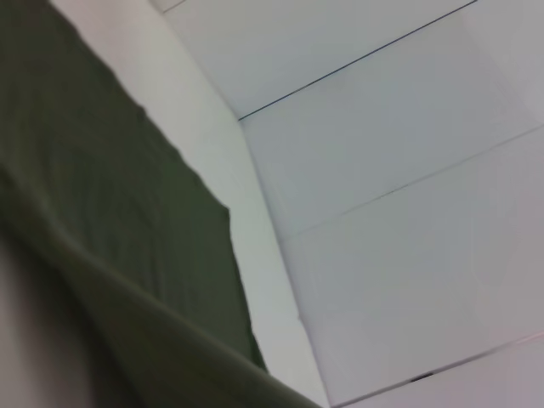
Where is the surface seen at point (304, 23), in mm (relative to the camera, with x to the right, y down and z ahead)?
(86, -410, 1157)

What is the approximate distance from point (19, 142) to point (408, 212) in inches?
32.97

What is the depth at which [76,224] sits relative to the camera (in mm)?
420

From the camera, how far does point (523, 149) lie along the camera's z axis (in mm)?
1052

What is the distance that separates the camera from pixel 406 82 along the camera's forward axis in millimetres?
1219

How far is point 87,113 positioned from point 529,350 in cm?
80.0

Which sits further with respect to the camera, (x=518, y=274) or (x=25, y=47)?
(x=518, y=274)

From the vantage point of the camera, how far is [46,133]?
1.433 ft

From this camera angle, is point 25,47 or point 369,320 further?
point 369,320

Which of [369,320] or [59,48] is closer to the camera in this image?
[59,48]

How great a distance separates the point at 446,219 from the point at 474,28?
0.488 m

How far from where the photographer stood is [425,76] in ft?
3.957

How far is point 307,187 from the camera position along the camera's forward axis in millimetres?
1192

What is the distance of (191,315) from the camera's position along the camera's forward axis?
1.810ft

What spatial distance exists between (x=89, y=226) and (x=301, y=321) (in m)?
0.688

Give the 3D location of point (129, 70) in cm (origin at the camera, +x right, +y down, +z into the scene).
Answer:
(-18.7, -18.7, 71.4)

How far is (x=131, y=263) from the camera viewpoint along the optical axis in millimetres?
477

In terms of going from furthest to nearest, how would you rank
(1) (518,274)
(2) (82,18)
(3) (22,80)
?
(1) (518,274) → (2) (82,18) → (3) (22,80)

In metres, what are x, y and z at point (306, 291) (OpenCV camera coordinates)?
(0.085, 0.175, 1.083)

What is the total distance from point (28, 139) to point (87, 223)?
8.0cm

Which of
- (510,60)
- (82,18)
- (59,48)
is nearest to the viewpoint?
(59,48)

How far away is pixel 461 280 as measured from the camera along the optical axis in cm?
98.0

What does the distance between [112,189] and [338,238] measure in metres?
0.681
